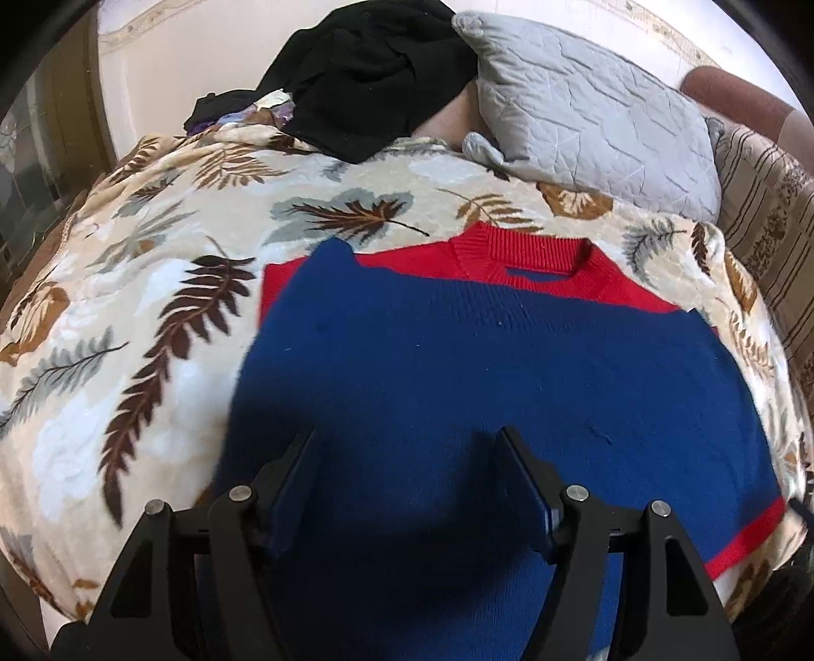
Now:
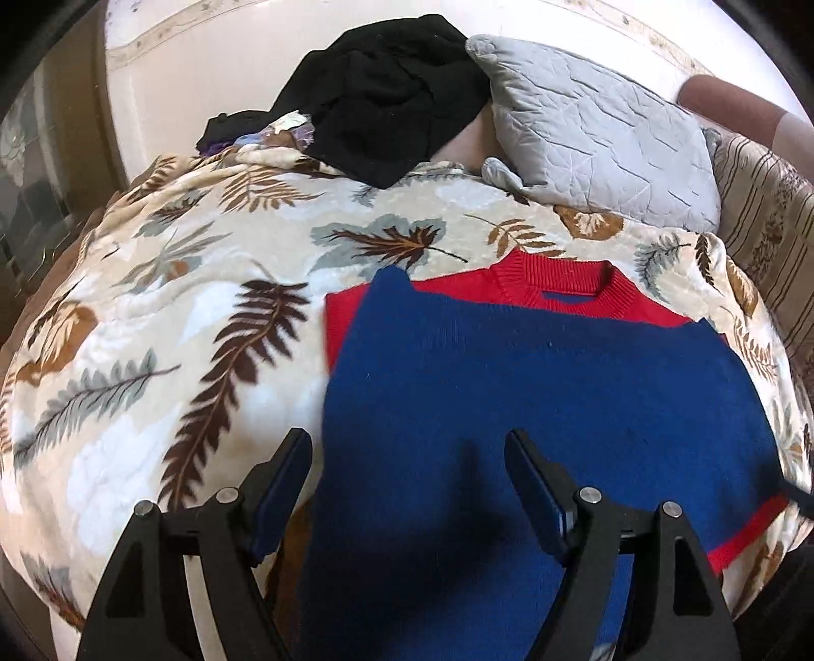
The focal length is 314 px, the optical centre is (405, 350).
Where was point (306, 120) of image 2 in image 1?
[288, 98]
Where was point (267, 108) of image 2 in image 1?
[254, 87]
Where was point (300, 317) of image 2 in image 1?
[243, 292]
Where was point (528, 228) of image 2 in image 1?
[504, 203]
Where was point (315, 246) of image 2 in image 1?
[272, 221]
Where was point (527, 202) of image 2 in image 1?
[507, 178]
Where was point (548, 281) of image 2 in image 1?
[515, 257]
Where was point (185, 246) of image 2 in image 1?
[155, 225]
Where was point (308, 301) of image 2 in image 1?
[254, 276]
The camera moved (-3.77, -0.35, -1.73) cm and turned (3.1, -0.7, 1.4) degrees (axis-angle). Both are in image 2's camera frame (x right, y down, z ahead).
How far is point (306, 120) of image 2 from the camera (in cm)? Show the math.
Same point in image 1: (288, 98)
Lens distortion: too large to triangulate
Depth by eye ~ 49.9 cm
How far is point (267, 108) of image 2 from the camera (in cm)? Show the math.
Same point in image 1: (254, 87)
Lens distortion: too large to triangulate
Depth by eye ~ 62.0 cm
